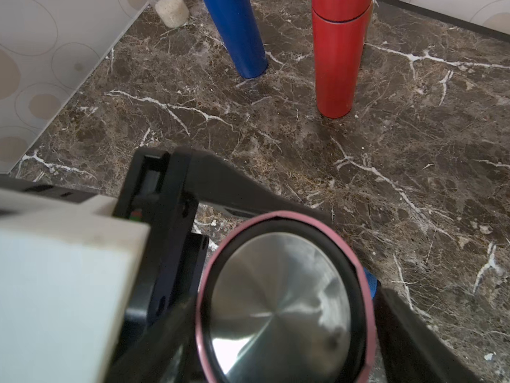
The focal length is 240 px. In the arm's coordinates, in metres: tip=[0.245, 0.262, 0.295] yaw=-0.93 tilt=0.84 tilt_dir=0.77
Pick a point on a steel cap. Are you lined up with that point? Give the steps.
Steel cap: at (280, 306)
Spot straight below the gripper: (289, 303)
Error right in the image ≈ -0.001 m
Error up in the image ≈ 0.002 m
Image right, in the arm's axes = (cos(yaw), sin(yaw)) = (cos(-0.93), sin(-0.93)) = (0.598, -0.802)
Image up, in the arm's axes = (-sin(yaw), cos(yaw)) = (0.802, 0.598)
Move = error right × image right + error up × image up = -0.001 × (0.598, -0.802) + 0.002 × (0.802, 0.598) = (0.001, 0.002) m
Goal = tip + move = (0.245, 0.262) + (0.001, 0.002) = (0.246, 0.264) m
Length of the move = √(0.001² + 0.002²) = 0.002 m
Lined up (within 0.02 m)? 0.002 < 0.02, so yes
